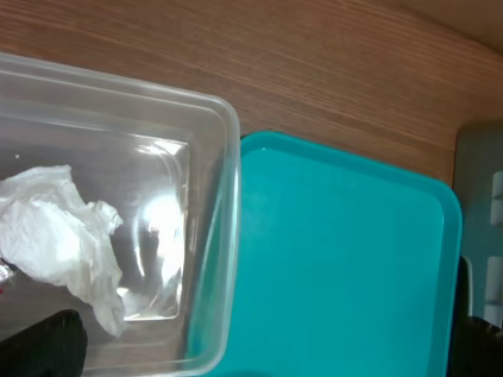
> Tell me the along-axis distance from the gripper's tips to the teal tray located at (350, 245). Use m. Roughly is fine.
The forward offset of the teal tray located at (350, 245) from the gripper's fingertips along the tool axis is 0.28 meters.
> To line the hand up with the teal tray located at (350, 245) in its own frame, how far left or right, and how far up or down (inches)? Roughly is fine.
The in-plane displacement from the gripper axis to the teal tray located at (350, 245) amounts to 3 inches to the right and 6 inches down.
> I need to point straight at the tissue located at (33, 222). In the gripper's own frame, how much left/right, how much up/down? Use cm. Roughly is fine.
Aligning the claw with the tissue located at (33, 222) in the tool frame takes 16 centimeters to the left and 6 centimeters down.
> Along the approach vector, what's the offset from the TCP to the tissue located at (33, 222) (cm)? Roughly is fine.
In the gripper's forward direction, the gap from the tips to the tissue located at (33, 222) measures 15 centimeters.
